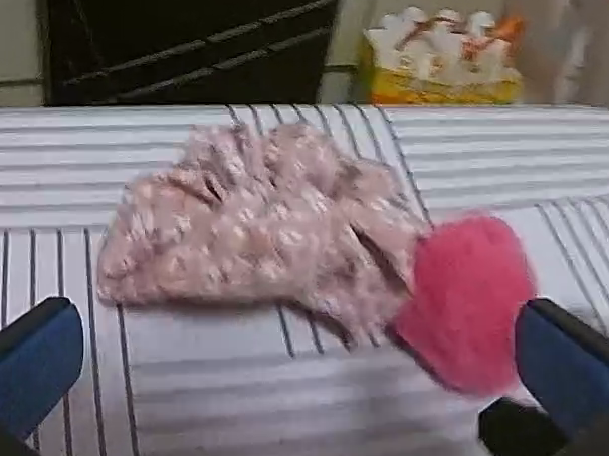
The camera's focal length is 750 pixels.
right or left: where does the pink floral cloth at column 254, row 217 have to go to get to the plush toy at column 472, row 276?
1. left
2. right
2. right

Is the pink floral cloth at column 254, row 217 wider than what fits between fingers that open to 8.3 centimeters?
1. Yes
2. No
2. No

